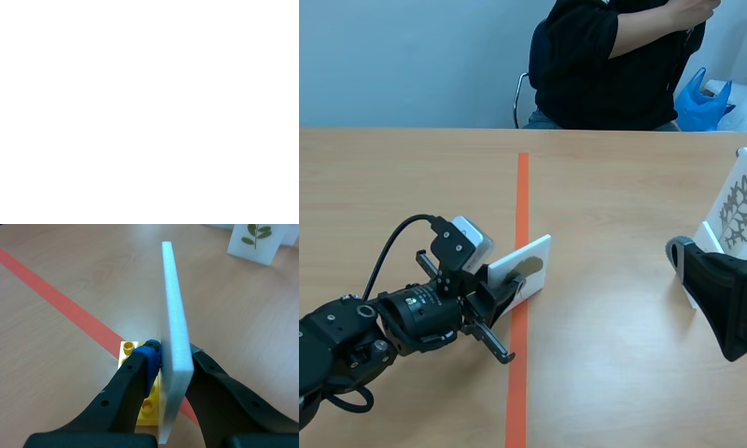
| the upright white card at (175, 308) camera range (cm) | 7.6 |
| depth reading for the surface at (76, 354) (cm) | 18.1 |
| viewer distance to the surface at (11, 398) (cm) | 15.9 |
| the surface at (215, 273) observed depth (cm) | 24.6 |
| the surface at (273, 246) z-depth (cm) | 23.5 |
